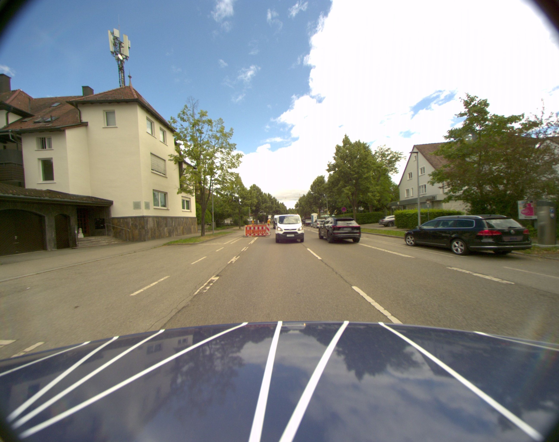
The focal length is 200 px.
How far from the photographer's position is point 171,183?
1949cm

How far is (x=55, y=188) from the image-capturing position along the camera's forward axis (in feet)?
44.9

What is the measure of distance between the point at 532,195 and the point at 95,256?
22894mm

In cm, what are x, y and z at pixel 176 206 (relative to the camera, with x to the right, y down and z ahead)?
(-1071, -172, 2010)

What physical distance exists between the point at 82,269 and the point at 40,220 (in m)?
8.57

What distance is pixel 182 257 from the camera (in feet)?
31.3

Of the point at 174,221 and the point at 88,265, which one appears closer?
the point at 88,265

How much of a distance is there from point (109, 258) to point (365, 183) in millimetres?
22553

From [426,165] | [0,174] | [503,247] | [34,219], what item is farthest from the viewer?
[426,165]

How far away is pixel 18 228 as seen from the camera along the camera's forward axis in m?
11.0

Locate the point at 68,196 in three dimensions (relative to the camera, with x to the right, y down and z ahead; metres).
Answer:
(-14.80, -1.83, 13.71)

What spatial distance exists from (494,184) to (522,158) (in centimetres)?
173

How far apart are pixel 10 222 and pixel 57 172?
15.0 ft

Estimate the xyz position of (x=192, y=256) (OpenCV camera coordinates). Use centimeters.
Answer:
(-438, 165, 971)

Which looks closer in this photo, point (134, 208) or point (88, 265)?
point (88, 265)

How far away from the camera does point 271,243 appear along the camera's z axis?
14.5 meters

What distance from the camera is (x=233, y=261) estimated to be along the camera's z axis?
8430mm

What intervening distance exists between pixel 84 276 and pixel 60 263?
11.4 feet

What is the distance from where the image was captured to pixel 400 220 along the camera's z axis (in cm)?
2167

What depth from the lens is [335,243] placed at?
11.1m

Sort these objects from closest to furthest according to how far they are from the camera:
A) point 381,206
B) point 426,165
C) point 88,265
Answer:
point 88,265, point 426,165, point 381,206

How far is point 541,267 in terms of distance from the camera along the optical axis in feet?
19.8

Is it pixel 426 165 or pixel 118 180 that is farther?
pixel 426 165
